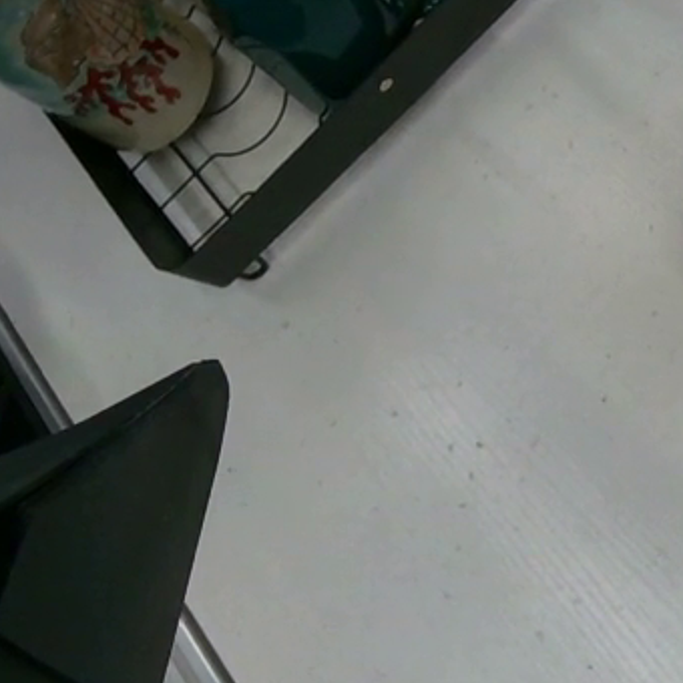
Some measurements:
In the camera view, is neither 'the gripper is left of the shell-painted mug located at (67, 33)' nor 'the shell-painted mug is right of the gripper' false?
Answer:
No
From the camera's point of view, which way should the gripper move to reach the shell-painted mug, right or left?
Answer:
Left
